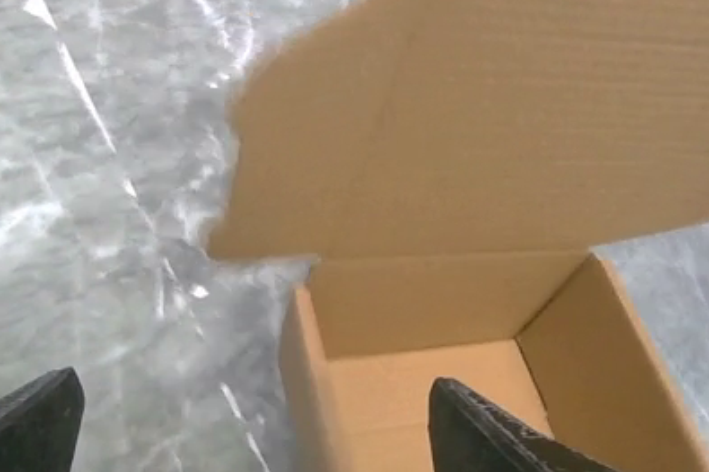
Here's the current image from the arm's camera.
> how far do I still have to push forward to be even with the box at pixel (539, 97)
To be level with the box at pixel (539, 97), the gripper must still advance 7.5 cm.
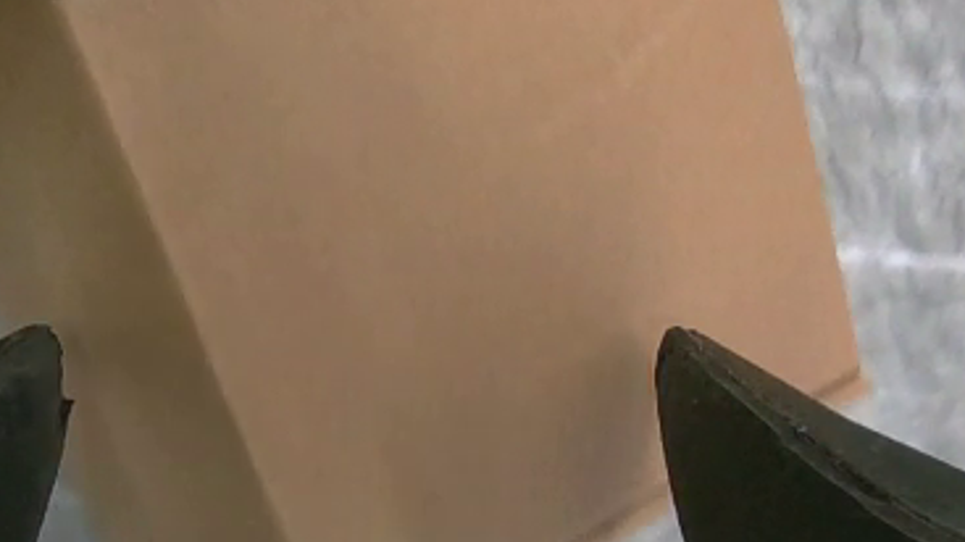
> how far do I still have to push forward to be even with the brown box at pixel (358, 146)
To be level with the brown box at pixel (358, 146), the gripper must still advance 1.2 cm.
